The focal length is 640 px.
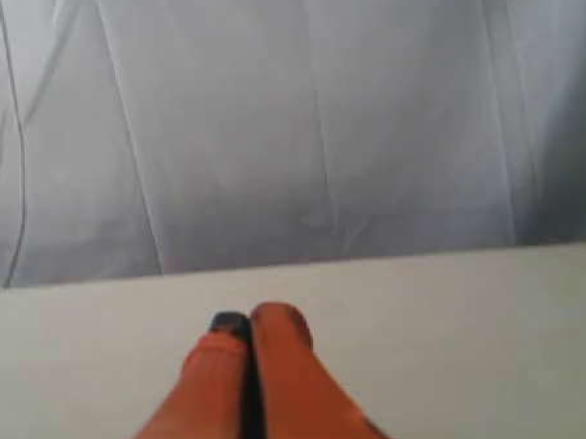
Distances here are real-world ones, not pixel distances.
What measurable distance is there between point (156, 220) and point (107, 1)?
289 millimetres

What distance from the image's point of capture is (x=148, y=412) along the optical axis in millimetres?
537

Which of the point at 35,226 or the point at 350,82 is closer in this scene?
the point at 350,82

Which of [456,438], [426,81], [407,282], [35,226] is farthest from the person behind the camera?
[35,226]

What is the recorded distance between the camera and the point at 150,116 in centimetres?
79.6

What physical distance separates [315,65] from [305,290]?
0.869 feet

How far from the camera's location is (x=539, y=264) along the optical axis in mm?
689

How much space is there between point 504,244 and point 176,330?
433 millimetres

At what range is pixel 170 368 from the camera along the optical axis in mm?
590

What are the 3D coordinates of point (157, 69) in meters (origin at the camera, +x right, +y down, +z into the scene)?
(-0.166, -0.184, 0.770)

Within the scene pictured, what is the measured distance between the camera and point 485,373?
0.54 m

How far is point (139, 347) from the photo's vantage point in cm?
62.6

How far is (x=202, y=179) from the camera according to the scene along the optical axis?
829 millimetres

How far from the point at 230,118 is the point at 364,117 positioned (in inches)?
6.45

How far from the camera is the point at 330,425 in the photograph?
0.08 meters

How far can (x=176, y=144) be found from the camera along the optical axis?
811 mm

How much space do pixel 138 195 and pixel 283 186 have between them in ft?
0.65

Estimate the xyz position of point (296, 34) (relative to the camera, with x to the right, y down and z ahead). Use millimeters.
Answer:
(5, -215, 738)

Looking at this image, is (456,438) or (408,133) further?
(408,133)

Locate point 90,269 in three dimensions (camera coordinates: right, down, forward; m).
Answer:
(-0.290, 0.072, 0.904)

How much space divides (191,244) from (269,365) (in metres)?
0.79

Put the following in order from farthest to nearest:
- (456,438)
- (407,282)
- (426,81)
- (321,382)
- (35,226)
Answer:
(35,226), (426,81), (407,282), (456,438), (321,382)

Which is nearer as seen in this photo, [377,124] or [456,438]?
[456,438]
